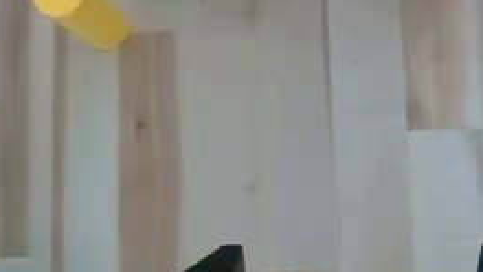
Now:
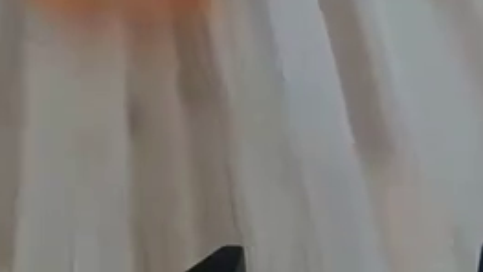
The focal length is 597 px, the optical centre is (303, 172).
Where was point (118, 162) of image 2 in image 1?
out of view
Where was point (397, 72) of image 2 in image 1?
out of view
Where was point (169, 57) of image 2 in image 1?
out of view
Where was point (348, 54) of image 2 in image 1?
out of view
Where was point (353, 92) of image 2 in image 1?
out of view
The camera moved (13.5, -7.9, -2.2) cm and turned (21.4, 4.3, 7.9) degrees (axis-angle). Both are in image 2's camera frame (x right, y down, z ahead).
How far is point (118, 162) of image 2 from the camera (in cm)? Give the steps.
Match in image 1: out of view, so can't triangulate
Depth ~ 46.1 cm
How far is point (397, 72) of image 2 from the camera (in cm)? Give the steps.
Match in image 1: out of view, so can't triangulate
Depth ~ 48.0 cm
